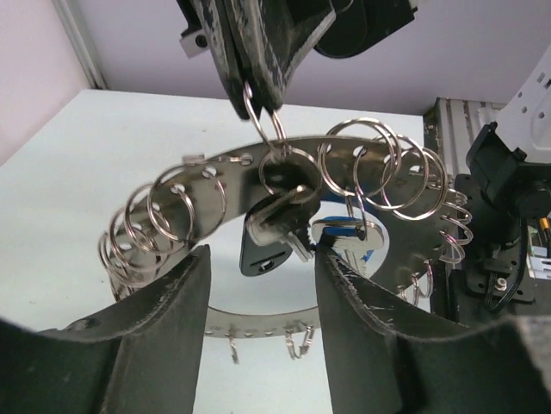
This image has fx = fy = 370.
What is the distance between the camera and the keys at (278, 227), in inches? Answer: Approx. 4.5 in.
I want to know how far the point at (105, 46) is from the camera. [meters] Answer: Approx. 0.772 m.
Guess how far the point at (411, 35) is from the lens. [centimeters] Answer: Approx. 62.4 cm.
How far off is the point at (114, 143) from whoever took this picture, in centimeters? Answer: Approx. 65.8 cm.
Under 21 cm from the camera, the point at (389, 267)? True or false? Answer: True.
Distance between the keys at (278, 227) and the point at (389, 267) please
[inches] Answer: Approx. 2.3 in.
